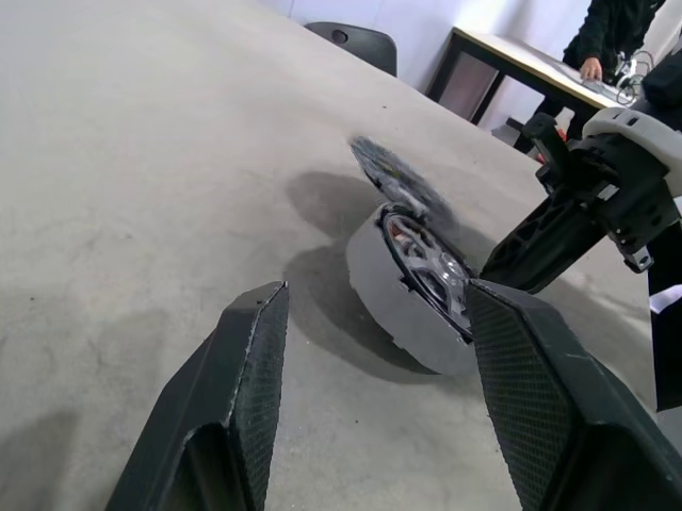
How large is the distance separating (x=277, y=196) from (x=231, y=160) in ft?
0.122

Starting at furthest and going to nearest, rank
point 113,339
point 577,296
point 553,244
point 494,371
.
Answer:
point 577,296, point 553,244, point 113,339, point 494,371

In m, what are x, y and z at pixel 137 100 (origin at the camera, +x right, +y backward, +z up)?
(-0.123, -0.252, 0.098)

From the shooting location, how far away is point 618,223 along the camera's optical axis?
198 millimetres

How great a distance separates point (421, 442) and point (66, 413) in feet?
0.367

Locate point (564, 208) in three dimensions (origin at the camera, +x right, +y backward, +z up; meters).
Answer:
(0.113, -0.209, 0.027)

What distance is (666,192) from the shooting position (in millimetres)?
194

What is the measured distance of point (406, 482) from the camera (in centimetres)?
13.4

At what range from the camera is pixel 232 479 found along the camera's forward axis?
0.209ft

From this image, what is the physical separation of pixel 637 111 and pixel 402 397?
7.49 inches

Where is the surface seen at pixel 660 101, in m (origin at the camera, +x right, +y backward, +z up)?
(0.161, -0.206, 0.080)

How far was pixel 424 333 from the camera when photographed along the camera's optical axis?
0.157m

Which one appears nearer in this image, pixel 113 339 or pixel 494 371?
pixel 494 371

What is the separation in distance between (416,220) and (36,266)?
16.2 centimetres

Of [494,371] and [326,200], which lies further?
[326,200]

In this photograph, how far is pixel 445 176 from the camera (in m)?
0.364

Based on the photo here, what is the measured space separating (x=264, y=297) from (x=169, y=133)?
0.190 metres

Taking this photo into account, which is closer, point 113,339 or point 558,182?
point 113,339

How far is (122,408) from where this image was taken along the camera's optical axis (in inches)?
4.73

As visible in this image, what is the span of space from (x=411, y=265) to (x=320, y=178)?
0.123m

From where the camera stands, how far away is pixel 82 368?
0.407ft

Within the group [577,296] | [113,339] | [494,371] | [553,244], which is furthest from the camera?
[577,296]

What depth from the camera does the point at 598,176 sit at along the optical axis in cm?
20.3
